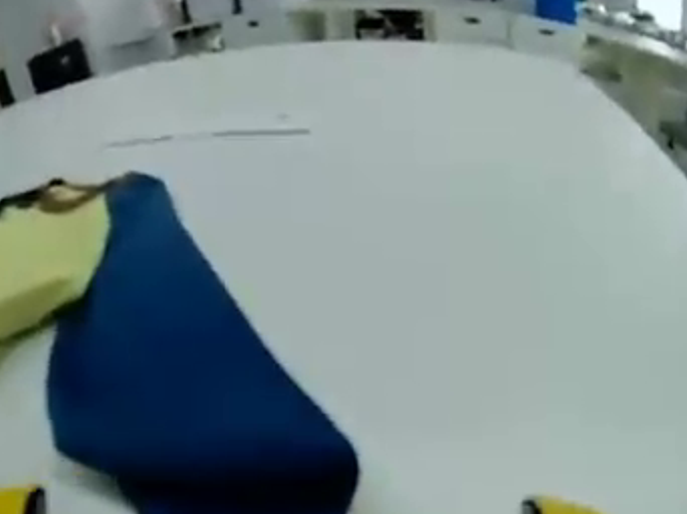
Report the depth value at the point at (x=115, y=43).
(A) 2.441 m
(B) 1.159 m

A

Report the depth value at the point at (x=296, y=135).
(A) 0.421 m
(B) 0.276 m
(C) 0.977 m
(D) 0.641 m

A

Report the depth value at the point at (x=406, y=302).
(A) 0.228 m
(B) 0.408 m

A

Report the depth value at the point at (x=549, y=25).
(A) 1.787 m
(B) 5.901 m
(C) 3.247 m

A

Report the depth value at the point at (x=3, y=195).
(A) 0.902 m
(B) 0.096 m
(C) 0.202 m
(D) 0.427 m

D

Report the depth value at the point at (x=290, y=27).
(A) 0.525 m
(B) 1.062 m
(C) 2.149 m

C

